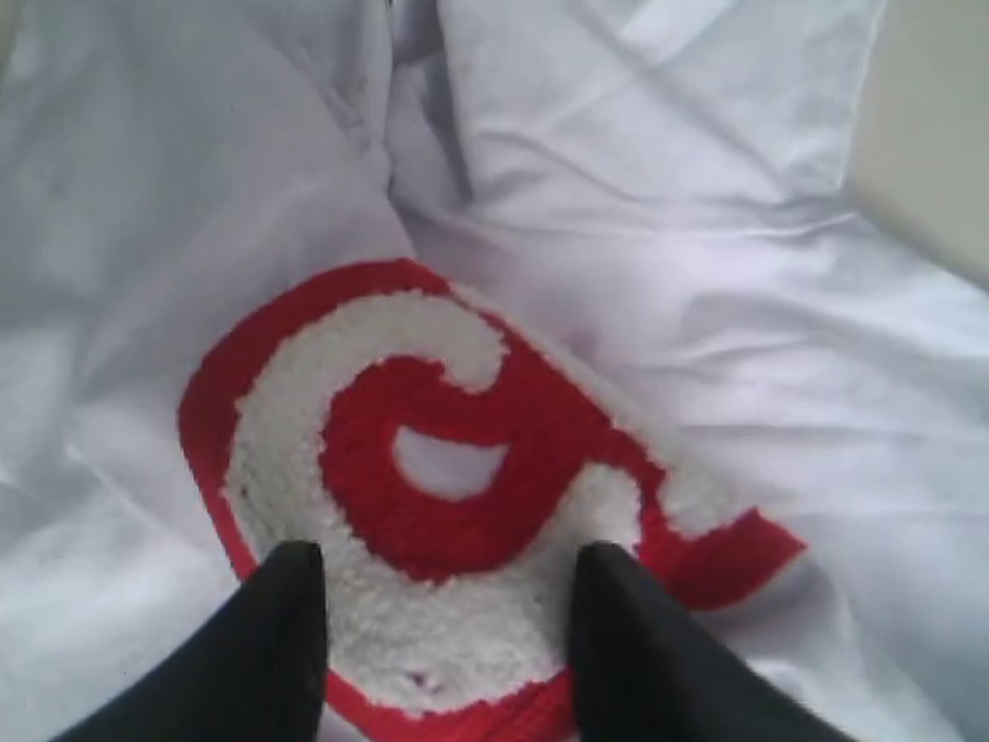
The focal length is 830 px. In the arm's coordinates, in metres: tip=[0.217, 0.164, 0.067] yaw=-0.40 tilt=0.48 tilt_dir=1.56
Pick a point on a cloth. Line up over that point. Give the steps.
Cloth: at (177, 159)
Spot straight below the gripper: (443, 594)
Gap right in the image ≈ -0.061 m
Gap up in the image ≈ 0.078 m
Image right, in the arm's axes = (cos(yaw), sin(yaw)) = (cos(-0.40), sin(-0.40)) = (0.921, -0.389)
Image up, in the arm's axes = (-sin(yaw), cos(yaw)) = (0.389, 0.921)
Move = gap right · image right + gap up · image up = -0.061 · (0.921, -0.389) + 0.078 · (0.389, 0.921) = (-0.026, 0.096) m
Goal = tip + move = (0.217, 0.164) + (-0.026, 0.096) = (0.191, 0.260) m
Length of the move = √((-0.026)² + 0.096²) = 0.099 m
Lined up already (within 0.02 m)? 0.099 ≥ 0.02, so no
